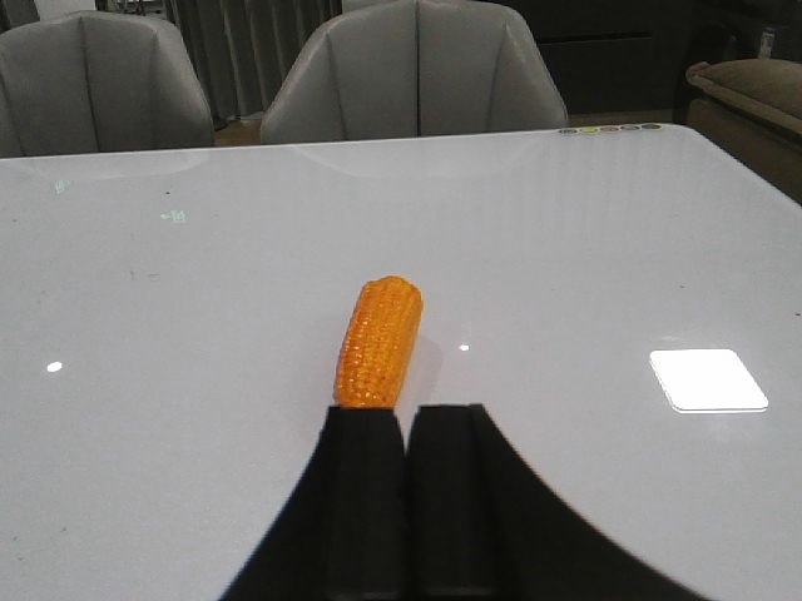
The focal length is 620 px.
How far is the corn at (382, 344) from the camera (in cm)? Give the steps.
Physical size ≈ 4.2 cm
Edges: (346, 334), (410, 352)
Size in the image = √((410 - 346)² + (352 - 334)²) = 66 px
Depth = focal length × physical size / size in the image = 620 × 4.2 / 66 = 39.5 cm
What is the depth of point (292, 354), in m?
0.438
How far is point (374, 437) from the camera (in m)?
0.107
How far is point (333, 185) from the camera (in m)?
0.731
